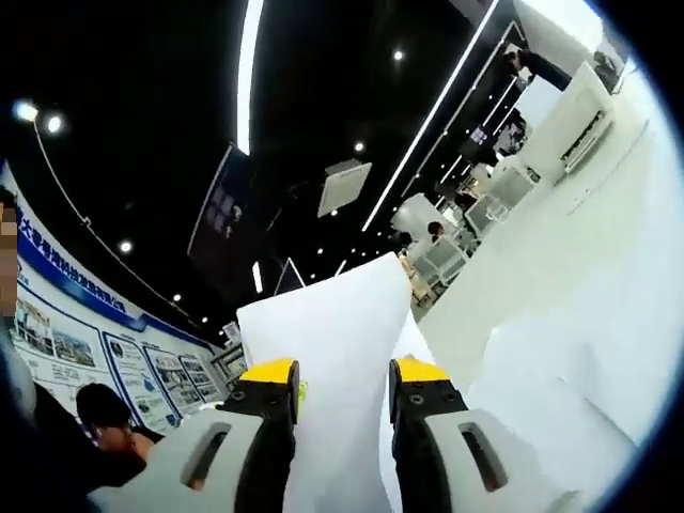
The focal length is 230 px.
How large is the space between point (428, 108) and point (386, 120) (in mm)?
1181

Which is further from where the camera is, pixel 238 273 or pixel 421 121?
pixel 421 121

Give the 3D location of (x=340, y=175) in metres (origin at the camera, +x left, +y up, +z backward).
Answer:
(0.030, 1.196, -3.078)

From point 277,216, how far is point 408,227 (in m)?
5.89

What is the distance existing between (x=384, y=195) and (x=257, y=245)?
15.004ft

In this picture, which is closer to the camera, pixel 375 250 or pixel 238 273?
pixel 238 273

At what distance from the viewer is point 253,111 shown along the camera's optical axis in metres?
1.83

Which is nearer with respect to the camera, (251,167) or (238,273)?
(251,167)

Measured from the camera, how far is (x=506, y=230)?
0.62 m

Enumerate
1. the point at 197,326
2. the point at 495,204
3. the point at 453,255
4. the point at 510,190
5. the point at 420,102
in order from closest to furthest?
the point at 495,204, the point at 510,190, the point at 453,255, the point at 420,102, the point at 197,326

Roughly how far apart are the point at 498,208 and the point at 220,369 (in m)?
5.72

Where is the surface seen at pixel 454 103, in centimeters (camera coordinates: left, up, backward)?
(-251.3, 349.9, -367.9)

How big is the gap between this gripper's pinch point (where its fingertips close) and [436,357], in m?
0.23

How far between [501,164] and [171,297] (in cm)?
504.2

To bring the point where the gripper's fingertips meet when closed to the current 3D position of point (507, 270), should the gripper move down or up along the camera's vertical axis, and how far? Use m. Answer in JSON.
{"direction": "up", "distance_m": 0.033}

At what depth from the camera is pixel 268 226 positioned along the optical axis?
28.48 inches

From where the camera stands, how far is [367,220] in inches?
212.80

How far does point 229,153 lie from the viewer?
2.221ft

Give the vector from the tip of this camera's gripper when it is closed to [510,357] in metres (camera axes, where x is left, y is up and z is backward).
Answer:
(-0.146, -0.037, -0.025)

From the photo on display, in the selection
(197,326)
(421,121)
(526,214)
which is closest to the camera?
(526,214)

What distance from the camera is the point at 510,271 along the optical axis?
1.070 ft

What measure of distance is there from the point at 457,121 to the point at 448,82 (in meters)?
2.04

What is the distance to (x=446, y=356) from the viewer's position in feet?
0.89

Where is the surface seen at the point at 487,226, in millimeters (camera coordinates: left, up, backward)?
(-1665, 381, -2178)

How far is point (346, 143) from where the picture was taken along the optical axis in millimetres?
3124

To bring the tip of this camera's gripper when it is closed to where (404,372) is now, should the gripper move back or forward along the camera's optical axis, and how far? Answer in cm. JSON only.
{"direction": "back", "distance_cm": 3.6}

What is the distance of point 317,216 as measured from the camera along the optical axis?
369.9 centimetres
